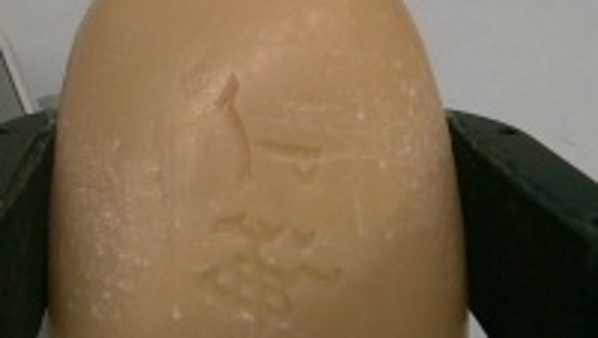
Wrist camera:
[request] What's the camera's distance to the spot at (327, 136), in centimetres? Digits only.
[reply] 8.1
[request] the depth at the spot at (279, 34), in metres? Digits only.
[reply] 0.083
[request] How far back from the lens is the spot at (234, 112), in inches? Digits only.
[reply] 3.1
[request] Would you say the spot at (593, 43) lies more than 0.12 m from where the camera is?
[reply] Yes.
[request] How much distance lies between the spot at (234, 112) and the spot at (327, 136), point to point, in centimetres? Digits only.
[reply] 1.2
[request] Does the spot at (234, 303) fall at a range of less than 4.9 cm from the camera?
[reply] No.
